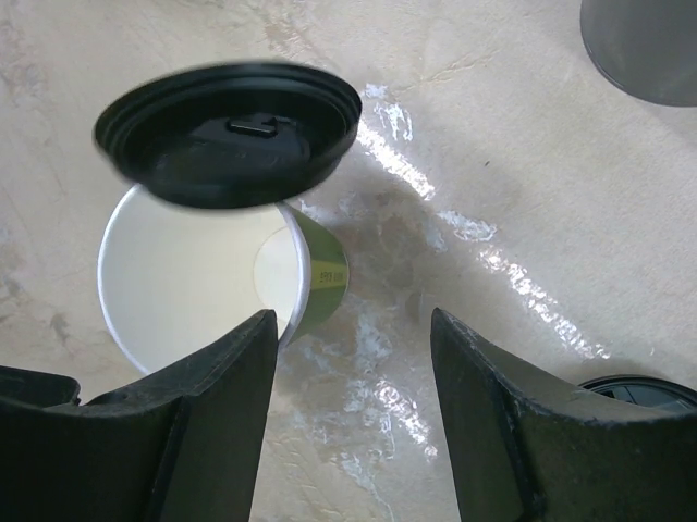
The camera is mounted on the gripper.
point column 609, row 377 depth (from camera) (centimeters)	20
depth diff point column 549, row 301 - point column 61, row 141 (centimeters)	-10
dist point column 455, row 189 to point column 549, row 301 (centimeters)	8
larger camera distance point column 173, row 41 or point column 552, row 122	point column 173, row 41
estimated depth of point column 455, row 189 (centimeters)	24
